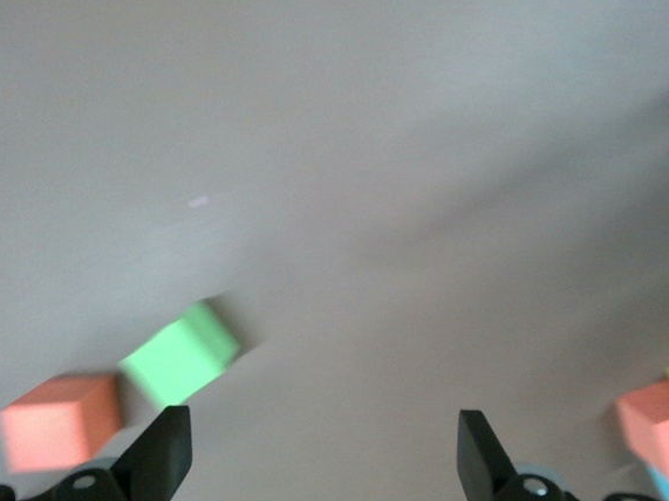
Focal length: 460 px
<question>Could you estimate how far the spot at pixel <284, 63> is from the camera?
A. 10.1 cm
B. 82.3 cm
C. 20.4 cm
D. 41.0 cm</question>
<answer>D. 41.0 cm</answer>
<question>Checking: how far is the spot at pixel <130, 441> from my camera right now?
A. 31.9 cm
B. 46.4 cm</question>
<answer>B. 46.4 cm</answer>
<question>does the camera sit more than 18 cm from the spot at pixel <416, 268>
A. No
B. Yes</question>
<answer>B. Yes</answer>
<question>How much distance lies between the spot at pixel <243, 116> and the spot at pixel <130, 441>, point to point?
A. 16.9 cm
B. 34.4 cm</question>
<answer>B. 34.4 cm</answer>
